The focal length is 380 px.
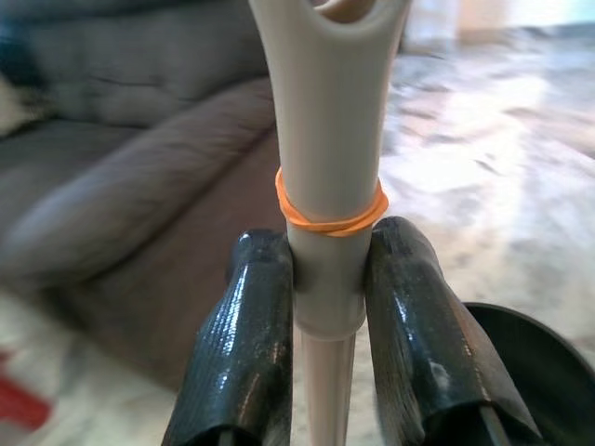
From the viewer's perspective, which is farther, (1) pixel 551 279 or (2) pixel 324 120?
(1) pixel 551 279

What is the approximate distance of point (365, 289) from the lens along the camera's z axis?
93mm

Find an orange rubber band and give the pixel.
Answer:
(328,227)

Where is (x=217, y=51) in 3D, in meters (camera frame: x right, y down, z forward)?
(-0.189, -0.395, 0.869)

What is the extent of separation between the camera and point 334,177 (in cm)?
7.0

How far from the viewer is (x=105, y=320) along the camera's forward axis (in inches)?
29.36

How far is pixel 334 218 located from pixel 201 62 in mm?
926

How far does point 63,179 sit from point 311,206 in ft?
3.110

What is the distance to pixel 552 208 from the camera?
1.134 metres

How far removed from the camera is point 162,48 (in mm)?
939

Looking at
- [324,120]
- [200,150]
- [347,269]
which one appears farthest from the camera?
[200,150]

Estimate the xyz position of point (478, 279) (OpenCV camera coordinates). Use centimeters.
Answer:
(46.7, 14.5, 98.6)

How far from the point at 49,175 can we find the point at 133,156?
0.239m

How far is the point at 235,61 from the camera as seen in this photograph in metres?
0.869

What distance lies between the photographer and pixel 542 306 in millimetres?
888

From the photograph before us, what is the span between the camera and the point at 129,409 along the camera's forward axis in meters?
0.880

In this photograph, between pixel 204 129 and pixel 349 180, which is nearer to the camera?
pixel 349 180

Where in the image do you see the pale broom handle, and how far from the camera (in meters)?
(327, 186), 0.072 meters

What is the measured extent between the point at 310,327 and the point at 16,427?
113.1 centimetres
